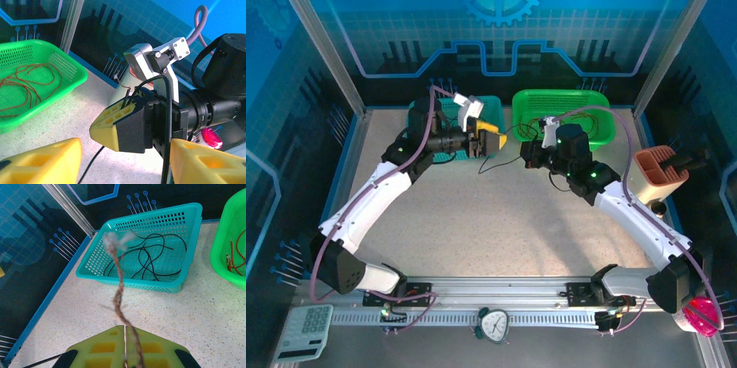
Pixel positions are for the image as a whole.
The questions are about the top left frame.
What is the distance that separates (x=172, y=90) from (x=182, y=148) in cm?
10.2

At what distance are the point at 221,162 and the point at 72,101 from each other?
1.842ft

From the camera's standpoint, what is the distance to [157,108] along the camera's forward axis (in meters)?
0.170

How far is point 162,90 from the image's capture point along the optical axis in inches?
7.15

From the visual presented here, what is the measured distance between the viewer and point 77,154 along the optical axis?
0.086 m

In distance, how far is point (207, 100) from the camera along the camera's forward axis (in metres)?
0.188

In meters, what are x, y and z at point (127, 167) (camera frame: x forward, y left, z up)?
(0.485, -0.015, -0.247)

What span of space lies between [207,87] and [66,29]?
0.744 meters

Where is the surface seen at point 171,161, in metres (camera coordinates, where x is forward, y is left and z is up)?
(0.091, -0.030, -0.043)

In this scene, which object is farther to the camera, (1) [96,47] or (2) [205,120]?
(1) [96,47]

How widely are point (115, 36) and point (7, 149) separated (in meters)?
0.581

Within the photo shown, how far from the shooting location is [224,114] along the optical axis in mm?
191

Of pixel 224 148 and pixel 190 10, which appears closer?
pixel 190 10

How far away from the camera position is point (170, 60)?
0.520ft

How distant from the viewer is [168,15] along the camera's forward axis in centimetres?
58.2

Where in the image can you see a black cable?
(167,126)

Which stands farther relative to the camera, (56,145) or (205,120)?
(205,120)

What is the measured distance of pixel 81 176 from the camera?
0.403 meters
